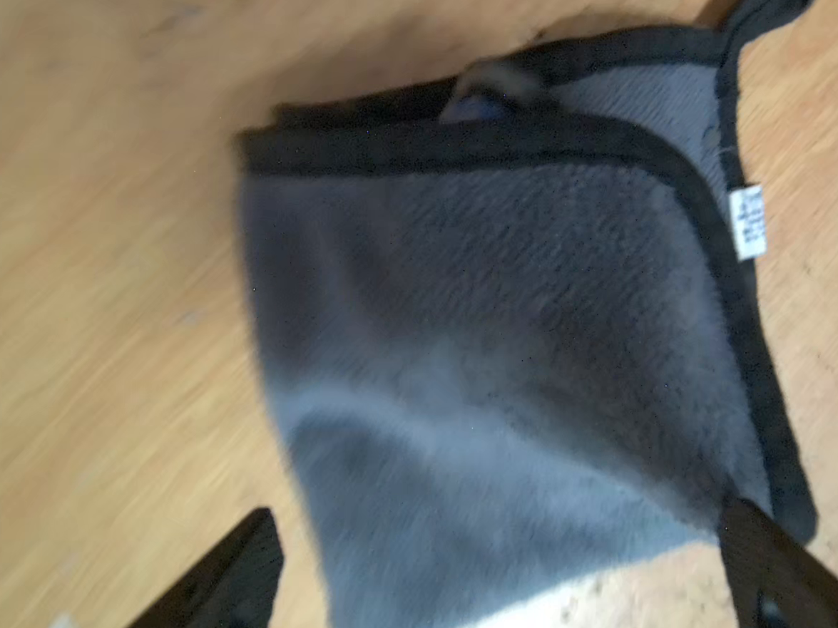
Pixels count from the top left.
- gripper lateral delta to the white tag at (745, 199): 83 millimeters to the right
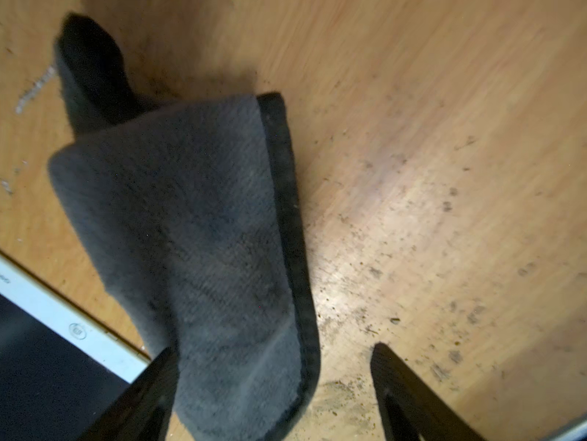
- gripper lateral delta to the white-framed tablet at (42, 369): 181 millimeters to the left
